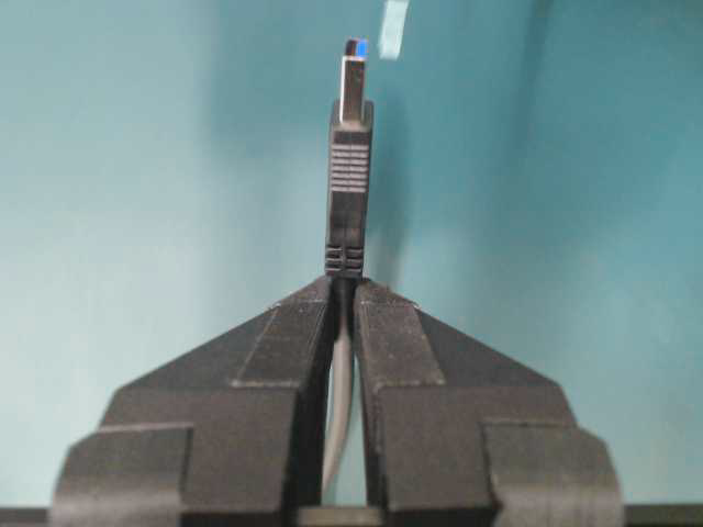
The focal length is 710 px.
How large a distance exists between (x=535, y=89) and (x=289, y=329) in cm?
9.2

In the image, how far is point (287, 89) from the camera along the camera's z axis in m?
0.17

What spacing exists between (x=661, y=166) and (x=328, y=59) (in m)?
0.09

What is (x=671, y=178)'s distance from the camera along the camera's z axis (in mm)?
179

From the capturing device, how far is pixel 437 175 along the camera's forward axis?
180 mm

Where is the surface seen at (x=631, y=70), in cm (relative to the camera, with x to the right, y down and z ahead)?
(6.6, -4.7, 16.5)

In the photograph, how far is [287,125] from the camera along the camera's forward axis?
17.4 centimetres

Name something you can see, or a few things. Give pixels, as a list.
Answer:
- USB cable (349, 188)

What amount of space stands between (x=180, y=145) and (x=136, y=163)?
0.01m

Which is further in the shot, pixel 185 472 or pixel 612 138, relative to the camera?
pixel 612 138

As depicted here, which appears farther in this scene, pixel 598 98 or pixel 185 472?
pixel 598 98

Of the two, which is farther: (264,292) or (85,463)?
(264,292)

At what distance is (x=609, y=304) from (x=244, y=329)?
12.3cm

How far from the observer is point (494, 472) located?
7.0cm

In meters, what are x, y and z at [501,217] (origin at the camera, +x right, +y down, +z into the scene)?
(0.040, -0.015, 0.186)

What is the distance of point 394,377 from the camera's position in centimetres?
9.1

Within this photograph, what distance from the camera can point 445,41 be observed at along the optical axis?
0.532 ft

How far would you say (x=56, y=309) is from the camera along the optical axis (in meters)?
0.20
